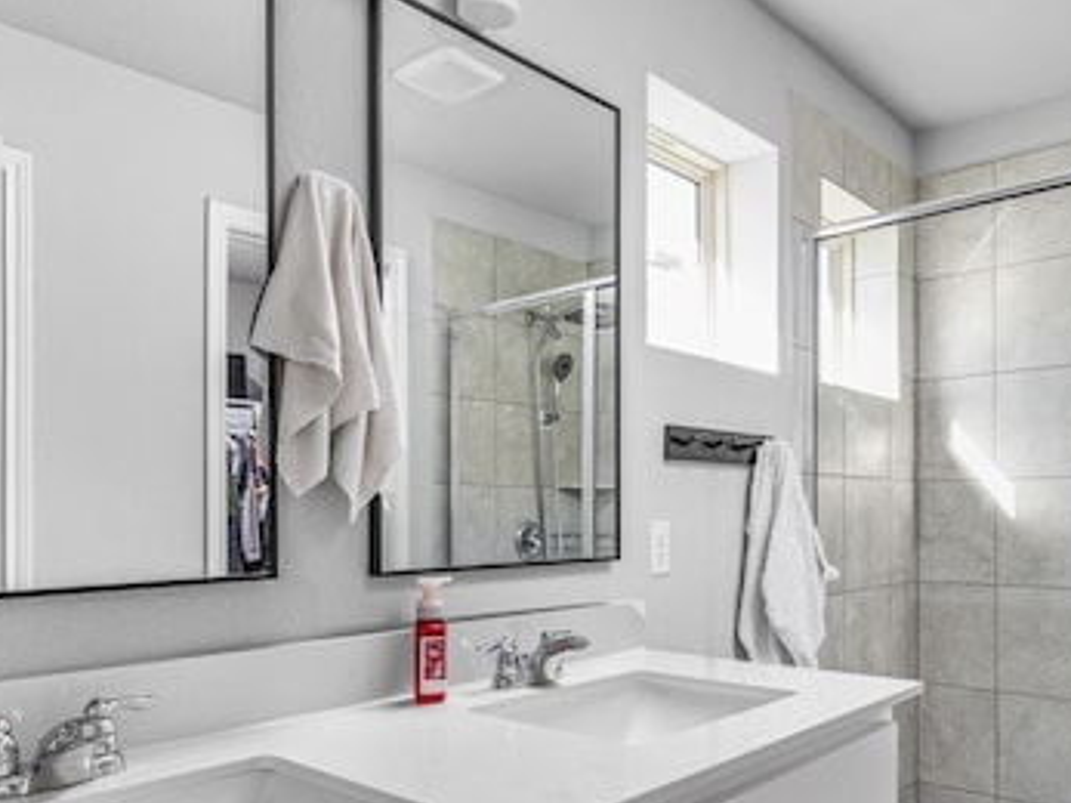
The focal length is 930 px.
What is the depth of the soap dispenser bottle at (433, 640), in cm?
136.2
